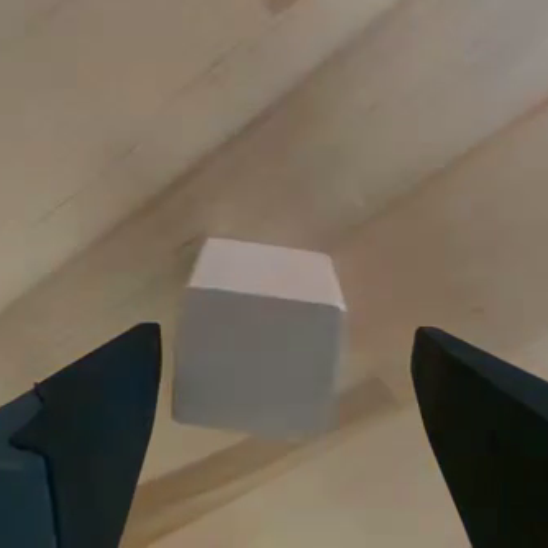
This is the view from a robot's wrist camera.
[INFO] gripper-frame offset to the tan block at (255, 335): 7 mm to the left, 10 mm up, 13 mm back
